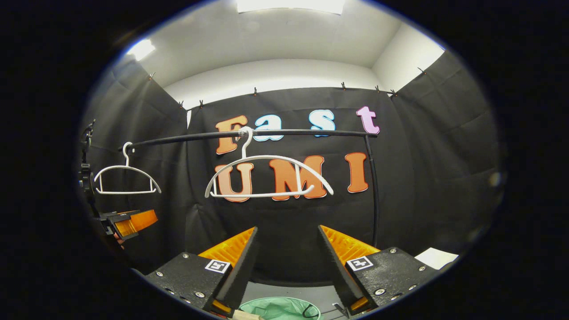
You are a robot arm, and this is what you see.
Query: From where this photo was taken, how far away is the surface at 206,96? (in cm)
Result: About 170.4 cm
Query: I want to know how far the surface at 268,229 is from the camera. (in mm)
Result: About 880 mm
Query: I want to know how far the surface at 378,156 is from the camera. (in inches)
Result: About 38.4 in
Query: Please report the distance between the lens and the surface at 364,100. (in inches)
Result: About 43.2 in
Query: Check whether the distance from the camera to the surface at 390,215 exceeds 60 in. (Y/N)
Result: N
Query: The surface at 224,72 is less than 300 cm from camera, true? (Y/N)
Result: Y
